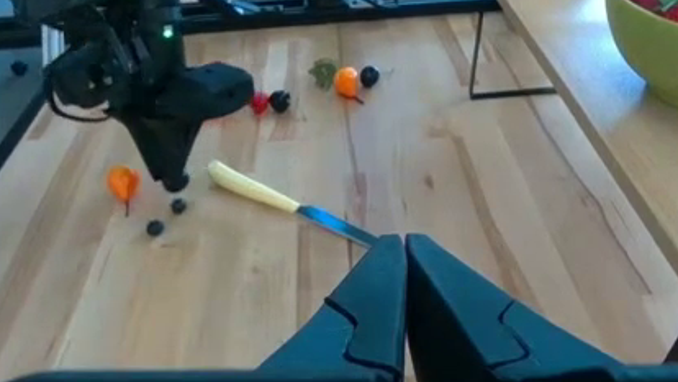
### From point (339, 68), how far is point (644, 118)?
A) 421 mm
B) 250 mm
A

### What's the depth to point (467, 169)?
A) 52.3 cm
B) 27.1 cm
A

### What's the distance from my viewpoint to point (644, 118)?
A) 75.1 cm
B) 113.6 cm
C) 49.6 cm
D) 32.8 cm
D

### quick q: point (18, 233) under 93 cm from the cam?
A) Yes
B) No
A

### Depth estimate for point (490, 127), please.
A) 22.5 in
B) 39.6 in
A

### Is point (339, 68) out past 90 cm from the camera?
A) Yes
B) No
B

